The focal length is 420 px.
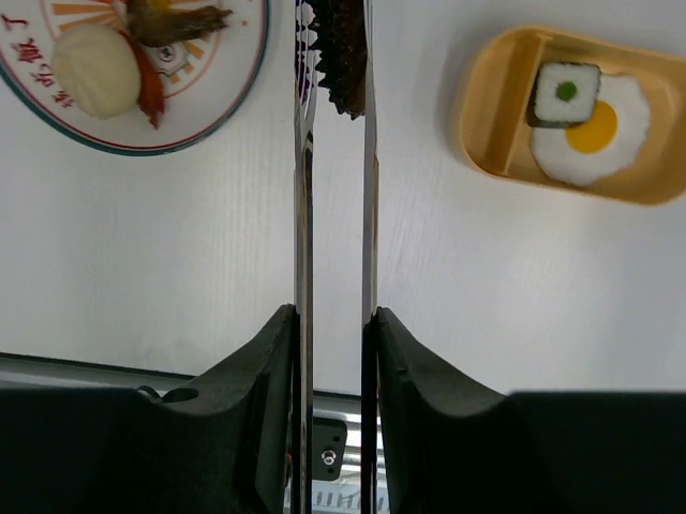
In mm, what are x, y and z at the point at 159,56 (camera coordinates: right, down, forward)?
(-135, -149, 301)

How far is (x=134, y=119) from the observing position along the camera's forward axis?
30.8 cm

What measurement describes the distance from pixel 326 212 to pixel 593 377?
1.009ft

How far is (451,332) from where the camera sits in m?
0.386

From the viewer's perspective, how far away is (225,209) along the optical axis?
34.4cm

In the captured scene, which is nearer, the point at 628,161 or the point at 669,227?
the point at 628,161

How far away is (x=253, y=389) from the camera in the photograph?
74 millimetres

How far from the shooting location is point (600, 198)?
34.9 centimetres

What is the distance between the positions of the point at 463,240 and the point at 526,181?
69mm

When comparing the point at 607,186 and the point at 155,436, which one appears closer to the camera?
the point at 155,436

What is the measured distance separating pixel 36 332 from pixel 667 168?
0.553 m

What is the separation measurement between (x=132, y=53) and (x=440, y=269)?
28.7 cm

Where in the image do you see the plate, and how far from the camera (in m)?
(232, 80), 0.305 m

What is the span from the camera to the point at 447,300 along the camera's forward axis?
0.376 meters

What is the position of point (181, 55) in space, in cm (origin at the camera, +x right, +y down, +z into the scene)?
(-11.9, -15.0, 30.2)

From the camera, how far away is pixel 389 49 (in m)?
0.311

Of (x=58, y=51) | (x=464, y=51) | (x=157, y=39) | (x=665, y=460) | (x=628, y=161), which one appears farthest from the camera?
(x=628, y=161)

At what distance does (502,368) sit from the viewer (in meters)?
0.400
